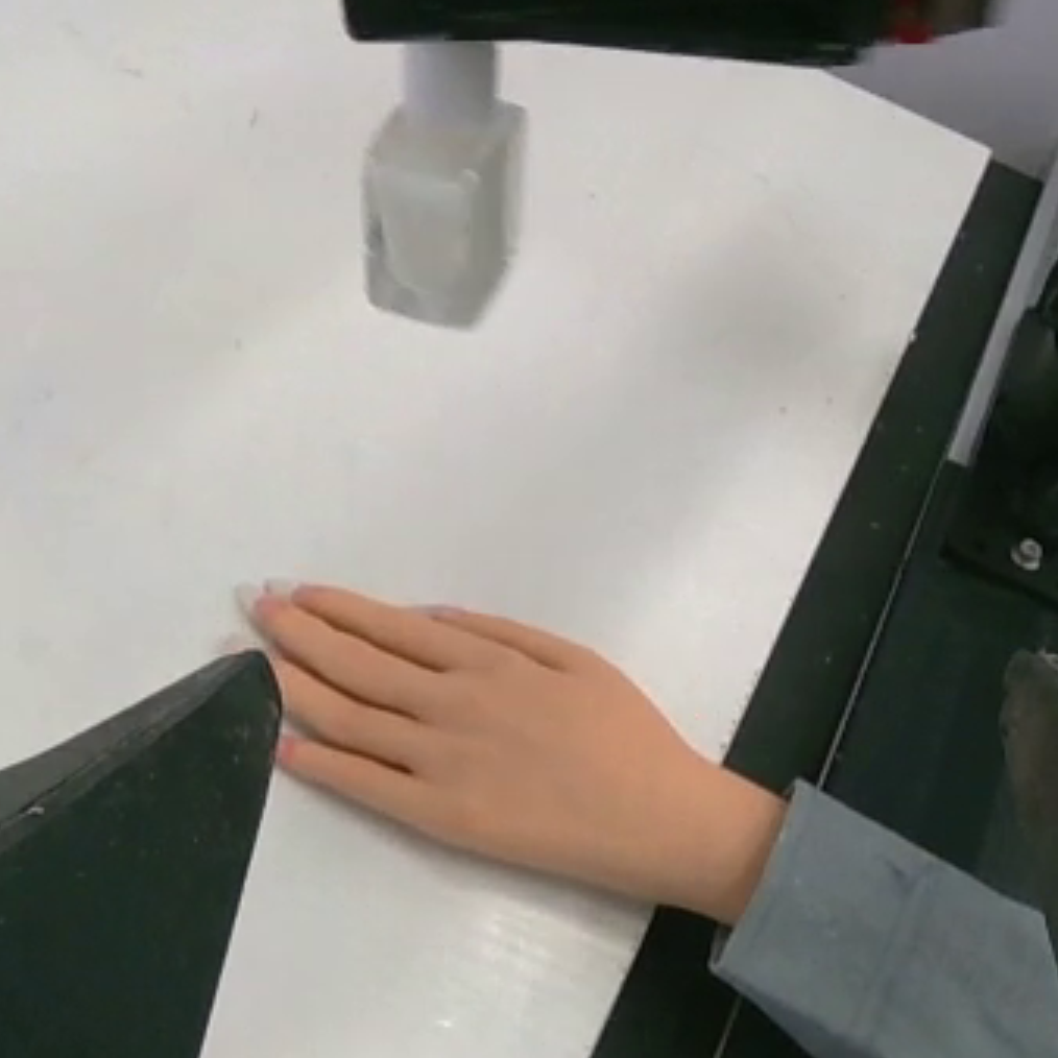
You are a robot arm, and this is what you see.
The width of the bottle at pixel column 446, row 145 is 3 cm.
The object referred to as the bottle at pixel column 446, row 145 is roughly 5 cm long.
From the lens, the frosted white cap at pixel column 446, row 73 is about 20 cm away.
